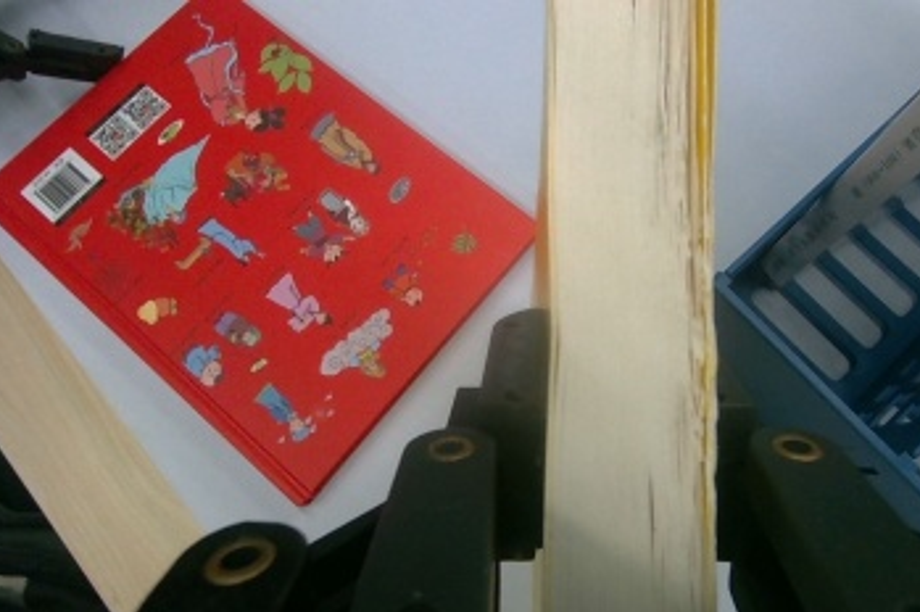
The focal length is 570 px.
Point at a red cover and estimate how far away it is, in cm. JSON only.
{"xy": [283, 244], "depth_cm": 28.6}
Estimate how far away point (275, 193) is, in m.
0.292
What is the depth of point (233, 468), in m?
0.274
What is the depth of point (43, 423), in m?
0.302
